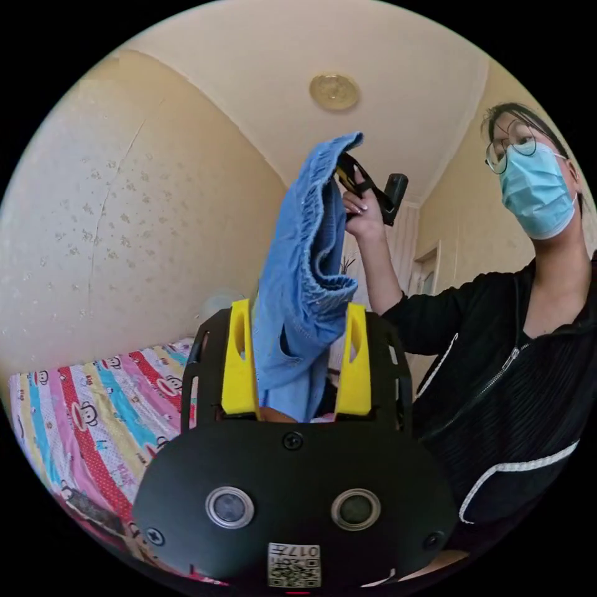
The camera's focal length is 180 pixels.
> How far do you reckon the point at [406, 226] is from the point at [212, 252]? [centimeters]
320.2 centimeters
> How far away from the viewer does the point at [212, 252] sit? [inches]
77.7 inches
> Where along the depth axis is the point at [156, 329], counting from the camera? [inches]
57.5 inches
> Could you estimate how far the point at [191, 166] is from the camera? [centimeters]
127.2 centimeters
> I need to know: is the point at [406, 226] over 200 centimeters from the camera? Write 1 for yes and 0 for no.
1
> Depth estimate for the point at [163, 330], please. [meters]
1.544 meters
